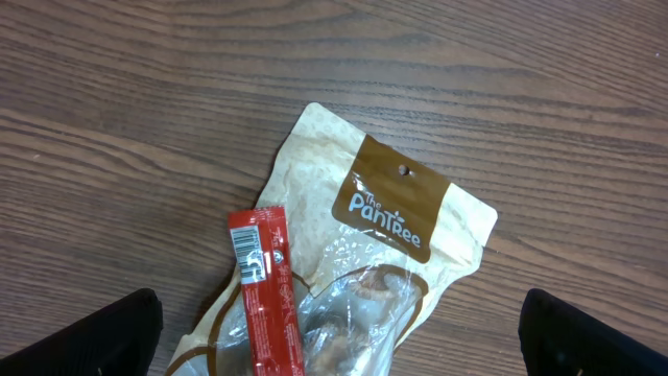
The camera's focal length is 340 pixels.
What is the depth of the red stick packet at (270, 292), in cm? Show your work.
Real size ~ 2.8 cm
Edges: (243, 296), (292, 290)
Apparent size = sqrt((292 - 243)**2 + (296 - 290)**2) = 49 px
Depth = focal length * real size / apparent size = 340 * 2.8 / 49 = 19.4 cm
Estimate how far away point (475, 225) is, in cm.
23.7
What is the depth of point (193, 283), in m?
0.217
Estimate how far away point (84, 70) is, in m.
0.204
